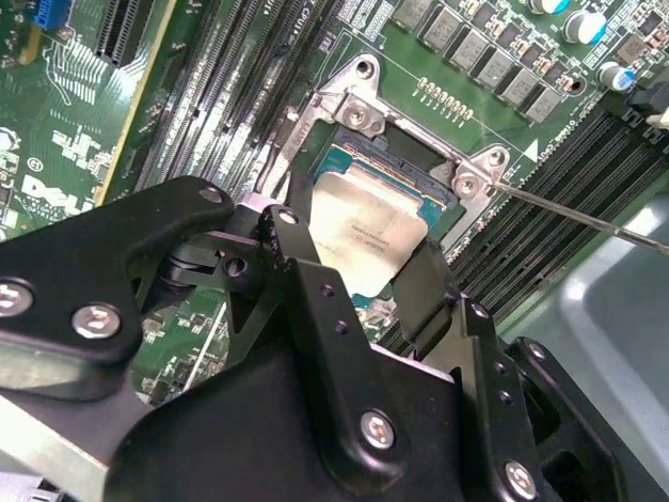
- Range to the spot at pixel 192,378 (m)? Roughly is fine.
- 0.21 m.
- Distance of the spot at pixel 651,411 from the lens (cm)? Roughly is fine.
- 13 cm.
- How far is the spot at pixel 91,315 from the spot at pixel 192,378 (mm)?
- 164 mm.
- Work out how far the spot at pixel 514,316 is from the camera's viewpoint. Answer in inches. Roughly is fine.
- 7 in.
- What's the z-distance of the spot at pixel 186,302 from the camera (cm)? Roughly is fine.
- 19 cm.
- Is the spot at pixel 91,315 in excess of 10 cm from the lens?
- No.
